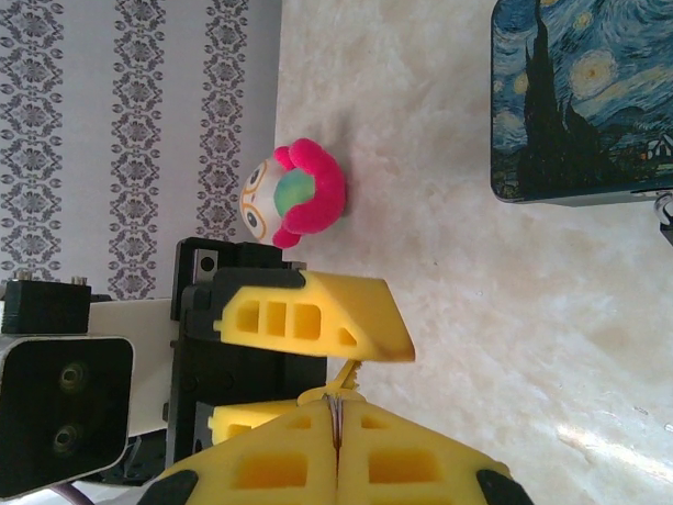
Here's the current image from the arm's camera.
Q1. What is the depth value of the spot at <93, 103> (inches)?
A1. I'd estimate 24.8 inches.

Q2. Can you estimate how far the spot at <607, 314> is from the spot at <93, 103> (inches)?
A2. It's about 27.1 inches.

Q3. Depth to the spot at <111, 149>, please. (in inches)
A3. 25.5 inches from the camera.

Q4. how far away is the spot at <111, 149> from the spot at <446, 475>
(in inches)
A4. Around 28.0 inches.

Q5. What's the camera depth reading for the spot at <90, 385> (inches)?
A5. 5.2 inches or so.

